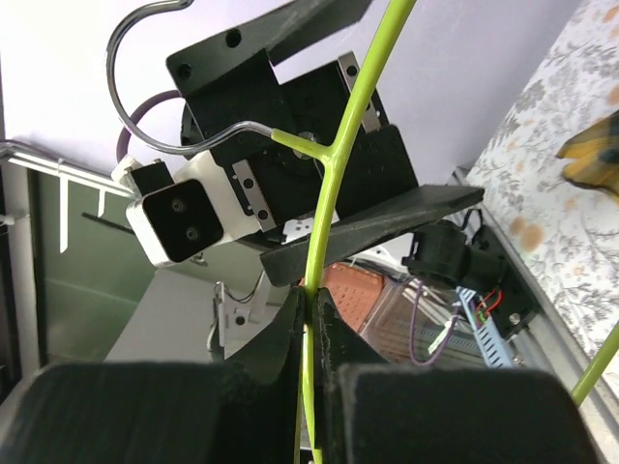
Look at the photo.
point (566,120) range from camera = 0.53 m
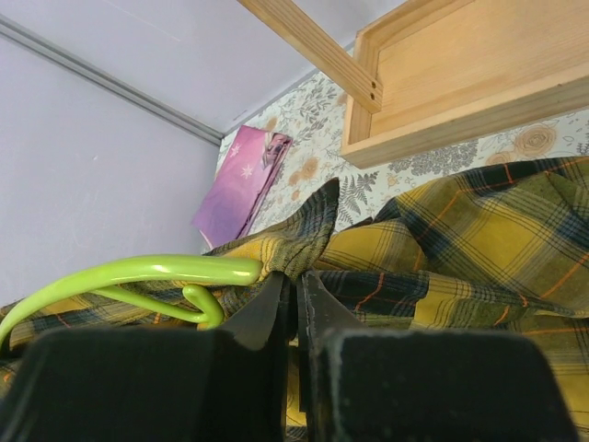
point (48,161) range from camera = 0.75 m
